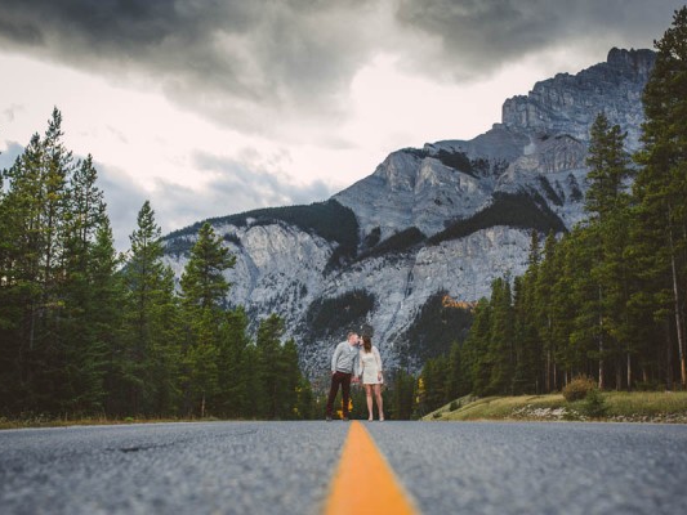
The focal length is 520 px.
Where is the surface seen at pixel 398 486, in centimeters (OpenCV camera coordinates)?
(24, 97, 218)

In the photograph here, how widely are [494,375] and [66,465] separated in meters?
59.6

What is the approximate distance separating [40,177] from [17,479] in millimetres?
26246

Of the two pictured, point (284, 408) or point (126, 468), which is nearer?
point (126, 468)

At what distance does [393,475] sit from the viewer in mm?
2536

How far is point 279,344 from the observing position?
189 ft

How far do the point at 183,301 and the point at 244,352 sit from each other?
11447 mm

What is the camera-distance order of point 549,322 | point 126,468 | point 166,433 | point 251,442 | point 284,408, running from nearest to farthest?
point 126,468, point 251,442, point 166,433, point 549,322, point 284,408

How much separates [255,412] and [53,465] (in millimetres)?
48829

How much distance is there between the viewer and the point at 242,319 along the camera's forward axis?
4727cm

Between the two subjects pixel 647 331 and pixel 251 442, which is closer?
pixel 251 442

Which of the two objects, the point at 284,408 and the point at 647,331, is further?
the point at 284,408

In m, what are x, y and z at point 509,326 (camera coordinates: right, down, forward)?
(18.81, 7.80, 58.01)

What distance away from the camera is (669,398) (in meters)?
17.7

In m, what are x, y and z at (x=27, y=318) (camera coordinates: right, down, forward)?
(-14.40, 2.80, 23.89)

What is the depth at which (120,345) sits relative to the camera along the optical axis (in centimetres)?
3131

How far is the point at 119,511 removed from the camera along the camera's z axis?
1.74m

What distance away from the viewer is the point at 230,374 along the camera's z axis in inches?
1612

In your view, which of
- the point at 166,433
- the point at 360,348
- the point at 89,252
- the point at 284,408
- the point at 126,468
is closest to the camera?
the point at 126,468

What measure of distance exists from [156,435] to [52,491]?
480 cm

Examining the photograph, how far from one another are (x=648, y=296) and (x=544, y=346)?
23.6 meters

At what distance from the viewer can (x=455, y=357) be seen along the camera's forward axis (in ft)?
252

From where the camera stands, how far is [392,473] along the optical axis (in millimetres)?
2640
